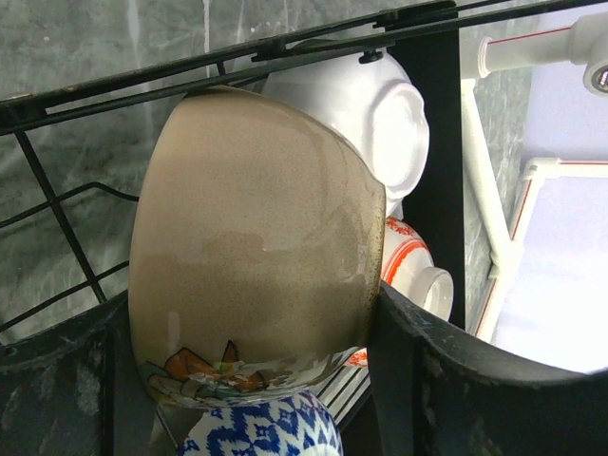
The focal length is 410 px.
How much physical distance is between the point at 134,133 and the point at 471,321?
0.550m

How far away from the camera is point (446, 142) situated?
294mm

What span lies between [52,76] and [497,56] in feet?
1.082

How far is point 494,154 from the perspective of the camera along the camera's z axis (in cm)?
56.7

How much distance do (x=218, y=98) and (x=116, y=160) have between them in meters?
0.095

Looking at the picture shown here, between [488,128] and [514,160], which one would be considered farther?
[514,160]

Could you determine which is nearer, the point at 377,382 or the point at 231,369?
the point at 231,369

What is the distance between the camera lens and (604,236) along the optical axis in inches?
25.43

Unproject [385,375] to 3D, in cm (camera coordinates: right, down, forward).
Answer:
(2.2, 4.0, 11.2)

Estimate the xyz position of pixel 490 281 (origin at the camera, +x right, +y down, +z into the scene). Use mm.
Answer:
(275, 80, 616)

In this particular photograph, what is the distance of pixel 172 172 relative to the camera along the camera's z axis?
95 millimetres

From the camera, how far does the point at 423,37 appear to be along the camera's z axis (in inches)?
10.72

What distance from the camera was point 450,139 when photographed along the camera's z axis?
29.1 cm

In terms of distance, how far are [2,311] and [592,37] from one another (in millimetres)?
383

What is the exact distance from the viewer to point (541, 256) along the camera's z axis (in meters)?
0.708

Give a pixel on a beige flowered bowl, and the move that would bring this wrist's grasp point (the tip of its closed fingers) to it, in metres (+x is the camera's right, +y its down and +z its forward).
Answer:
(255, 218), offset (0.001, -0.021, -0.051)

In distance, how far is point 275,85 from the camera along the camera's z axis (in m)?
0.198

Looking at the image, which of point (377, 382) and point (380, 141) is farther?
point (380, 141)
